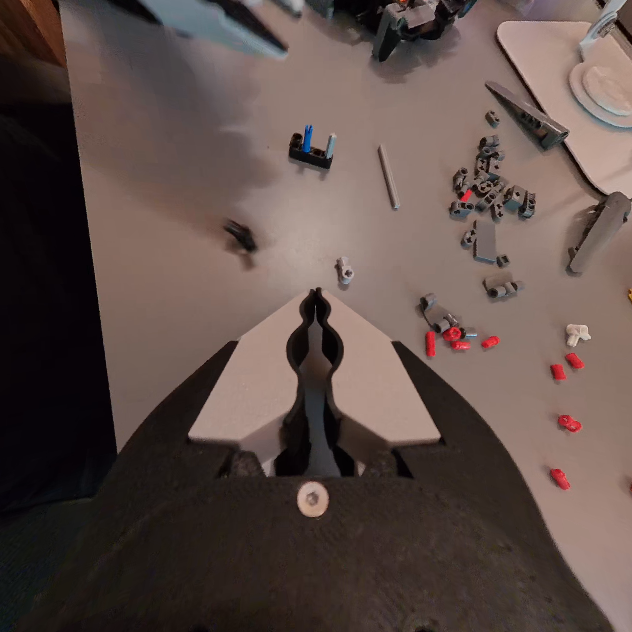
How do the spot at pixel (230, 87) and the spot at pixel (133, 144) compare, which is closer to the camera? spot at pixel (133, 144)
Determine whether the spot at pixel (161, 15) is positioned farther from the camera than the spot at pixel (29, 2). no
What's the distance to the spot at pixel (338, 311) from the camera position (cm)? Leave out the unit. 11.2
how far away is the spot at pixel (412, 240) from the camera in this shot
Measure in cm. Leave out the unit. 18.9
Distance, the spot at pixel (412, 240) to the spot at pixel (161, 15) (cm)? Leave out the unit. 17.6
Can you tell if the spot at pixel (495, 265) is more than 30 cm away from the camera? no
